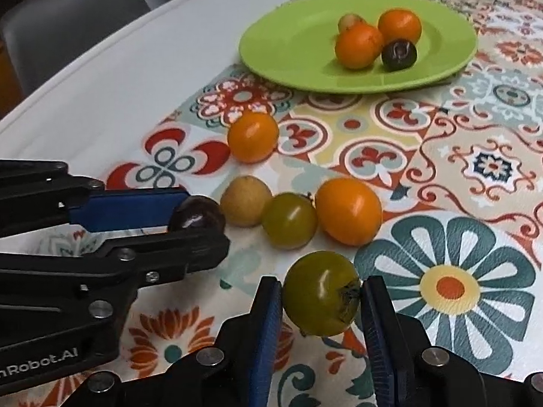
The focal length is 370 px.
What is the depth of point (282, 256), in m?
0.186
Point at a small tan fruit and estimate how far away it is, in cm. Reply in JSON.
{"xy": [247, 197], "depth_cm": 18.6}
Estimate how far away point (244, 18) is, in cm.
42.2
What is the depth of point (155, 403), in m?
0.064
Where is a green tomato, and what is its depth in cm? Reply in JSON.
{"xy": [320, 286], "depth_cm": 11.2}
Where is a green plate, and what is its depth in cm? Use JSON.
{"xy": [287, 45], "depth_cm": 33.5}
